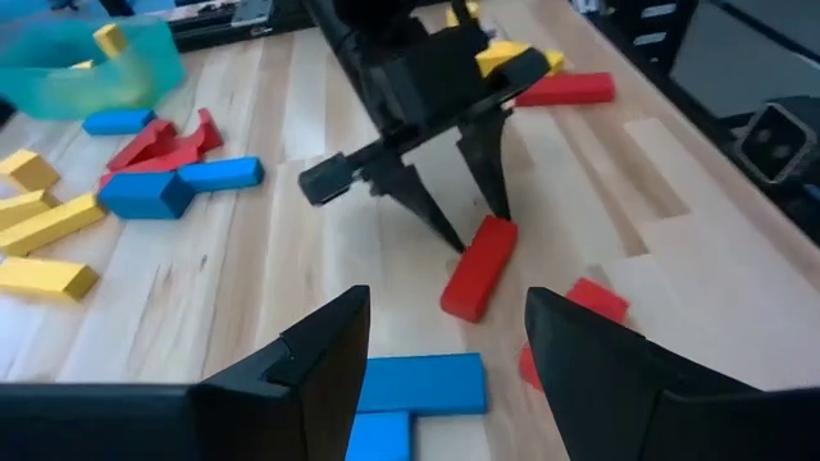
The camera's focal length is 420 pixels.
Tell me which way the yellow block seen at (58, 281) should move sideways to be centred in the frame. Right
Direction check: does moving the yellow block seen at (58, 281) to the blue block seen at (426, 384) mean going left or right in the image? Right
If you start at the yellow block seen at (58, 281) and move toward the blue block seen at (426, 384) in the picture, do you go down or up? Down
